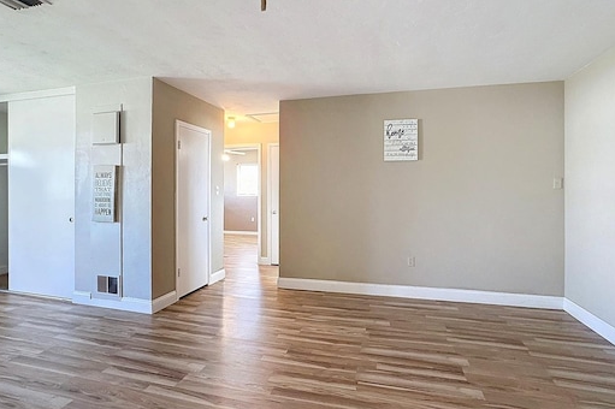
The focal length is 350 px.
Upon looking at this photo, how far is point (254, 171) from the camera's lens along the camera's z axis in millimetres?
11670

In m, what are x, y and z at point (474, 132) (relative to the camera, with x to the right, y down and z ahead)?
(2.01, -0.85, 4.25)

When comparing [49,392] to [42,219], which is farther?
[42,219]

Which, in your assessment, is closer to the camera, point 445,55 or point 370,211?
point 445,55

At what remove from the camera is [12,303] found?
4067 millimetres

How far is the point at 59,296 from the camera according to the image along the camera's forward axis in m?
4.33

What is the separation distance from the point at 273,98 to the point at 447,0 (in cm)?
271

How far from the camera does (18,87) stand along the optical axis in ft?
13.8

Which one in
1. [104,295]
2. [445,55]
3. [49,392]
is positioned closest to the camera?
[49,392]

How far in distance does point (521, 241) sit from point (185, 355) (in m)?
3.83

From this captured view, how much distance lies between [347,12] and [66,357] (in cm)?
338

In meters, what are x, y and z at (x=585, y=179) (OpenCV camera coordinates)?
(2.80, -0.24, 3.57)

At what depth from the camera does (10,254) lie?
4569 mm

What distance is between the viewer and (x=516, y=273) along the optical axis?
4.13 m

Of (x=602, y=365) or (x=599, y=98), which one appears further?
(x=599, y=98)

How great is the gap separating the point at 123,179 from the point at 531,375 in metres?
4.24

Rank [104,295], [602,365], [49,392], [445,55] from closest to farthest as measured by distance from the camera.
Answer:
1. [49,392]
2. [602,365]
3. [445,55]
4. [104,295]

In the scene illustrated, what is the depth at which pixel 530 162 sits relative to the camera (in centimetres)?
410

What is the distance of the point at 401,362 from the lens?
2.70 meters

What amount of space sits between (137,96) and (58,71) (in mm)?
784

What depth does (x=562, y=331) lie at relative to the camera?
11.0ft

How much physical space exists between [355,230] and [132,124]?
9.69 ft

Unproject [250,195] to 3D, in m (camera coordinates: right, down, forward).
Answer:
(-1.88, -0.28, 11.53)
